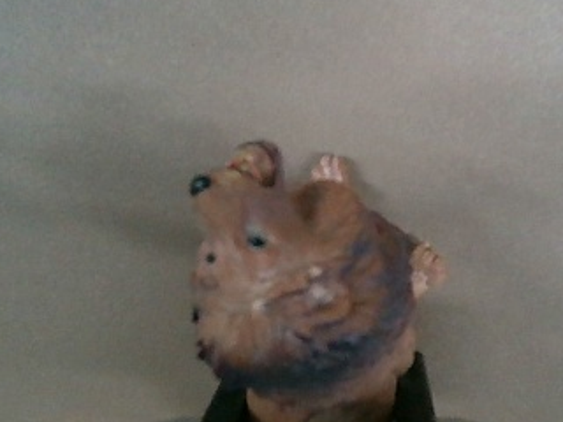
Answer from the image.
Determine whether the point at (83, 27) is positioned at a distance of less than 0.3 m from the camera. Yes
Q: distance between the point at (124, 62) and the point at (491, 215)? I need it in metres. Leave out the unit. 0.095
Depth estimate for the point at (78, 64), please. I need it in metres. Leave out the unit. 0.166
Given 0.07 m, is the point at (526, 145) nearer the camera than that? No
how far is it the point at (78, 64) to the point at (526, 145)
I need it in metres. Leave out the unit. 0.108
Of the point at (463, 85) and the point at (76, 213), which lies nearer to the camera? point at (463, 85)
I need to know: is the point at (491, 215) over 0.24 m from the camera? No
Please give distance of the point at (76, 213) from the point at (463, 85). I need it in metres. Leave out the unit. 0.101
